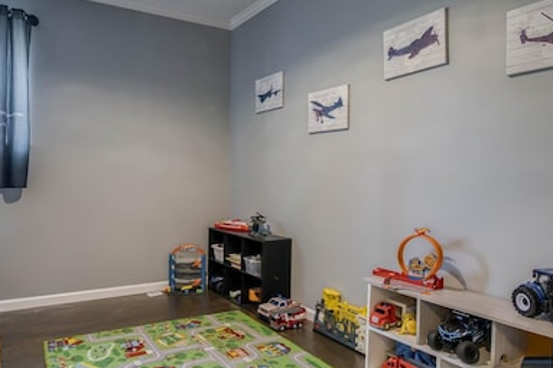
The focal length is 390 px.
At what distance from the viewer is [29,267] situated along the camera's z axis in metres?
3.03

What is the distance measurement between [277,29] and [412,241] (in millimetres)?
2205

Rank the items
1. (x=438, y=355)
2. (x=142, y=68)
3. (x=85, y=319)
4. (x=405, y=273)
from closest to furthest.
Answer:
(x=438, y=355) < (x=405, y=273) < (x=85, y=319) < (x=142, y=68)

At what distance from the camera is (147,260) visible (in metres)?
3.64

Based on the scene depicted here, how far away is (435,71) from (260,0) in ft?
6.57

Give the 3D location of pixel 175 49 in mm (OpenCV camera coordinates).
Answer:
(-1035, -1349, 3805)

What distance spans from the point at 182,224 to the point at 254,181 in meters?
0.87

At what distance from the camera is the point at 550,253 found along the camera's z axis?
1.91 meters

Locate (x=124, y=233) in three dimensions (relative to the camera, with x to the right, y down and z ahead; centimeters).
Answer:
(-146, 47, 352)

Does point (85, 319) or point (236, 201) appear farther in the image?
point (236, 201)

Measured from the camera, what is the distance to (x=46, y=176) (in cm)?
313

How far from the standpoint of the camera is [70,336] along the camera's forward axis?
2515 millimetres

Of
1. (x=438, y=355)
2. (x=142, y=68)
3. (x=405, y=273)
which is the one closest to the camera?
(x=438, y=355)

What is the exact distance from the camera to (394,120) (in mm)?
2563

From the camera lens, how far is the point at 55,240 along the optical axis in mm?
3164

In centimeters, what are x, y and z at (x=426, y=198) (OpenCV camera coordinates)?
(85, 9, 238)

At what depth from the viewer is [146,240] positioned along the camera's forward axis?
3.64 metres

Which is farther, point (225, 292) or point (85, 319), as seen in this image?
point (225, 292)

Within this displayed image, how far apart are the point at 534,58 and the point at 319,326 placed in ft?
6.67

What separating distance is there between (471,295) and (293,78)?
2.10m

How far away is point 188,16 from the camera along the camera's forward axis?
152 inches

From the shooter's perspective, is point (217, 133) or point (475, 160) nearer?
point (475, 160)

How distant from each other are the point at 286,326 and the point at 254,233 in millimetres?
903
